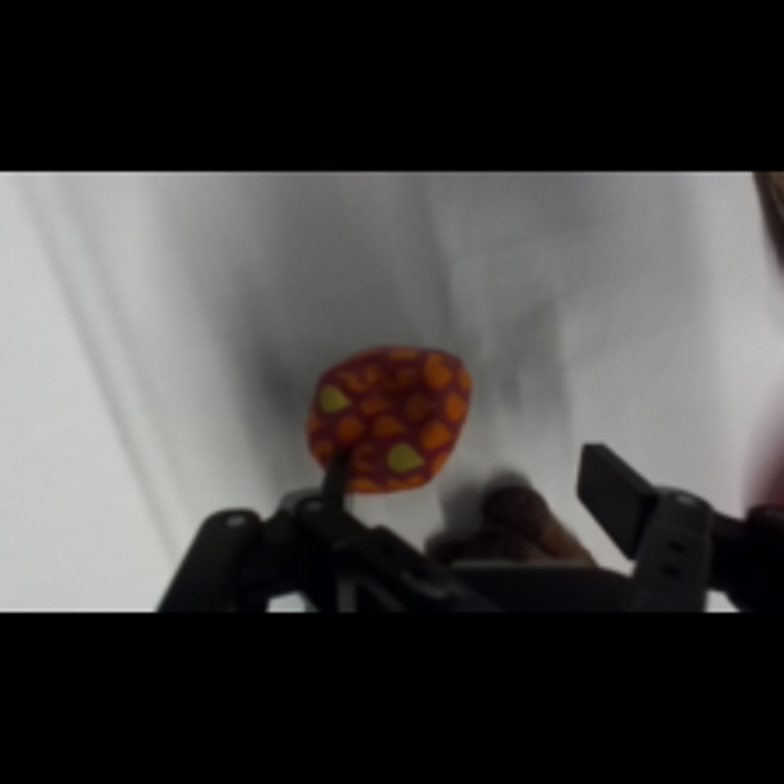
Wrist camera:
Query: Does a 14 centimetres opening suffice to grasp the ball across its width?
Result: Yes
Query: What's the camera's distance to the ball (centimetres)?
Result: 15.9 centimetres
